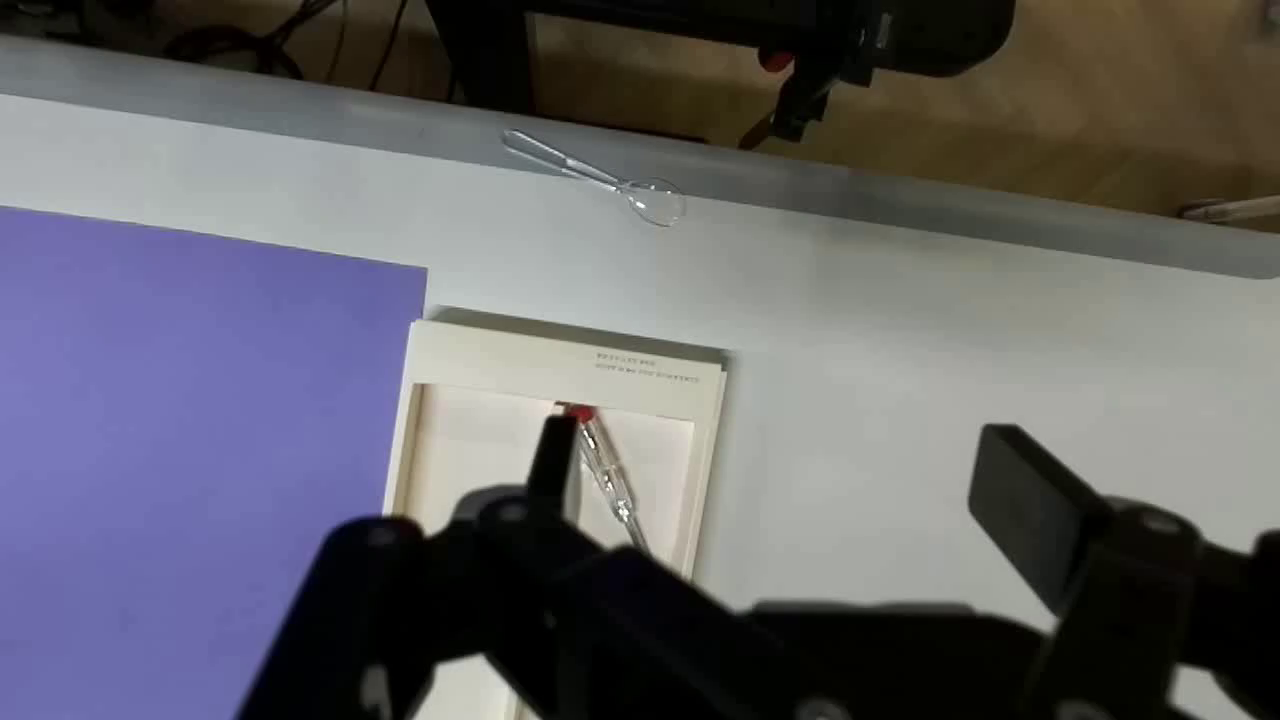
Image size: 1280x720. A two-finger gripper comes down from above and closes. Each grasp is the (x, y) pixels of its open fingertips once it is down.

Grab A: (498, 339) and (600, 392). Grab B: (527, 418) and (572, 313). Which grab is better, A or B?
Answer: B

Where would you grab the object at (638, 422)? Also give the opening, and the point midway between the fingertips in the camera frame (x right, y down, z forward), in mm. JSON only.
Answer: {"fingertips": [[562, 416], [579, 324]], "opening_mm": 57, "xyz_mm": [-44, 4, 446]}

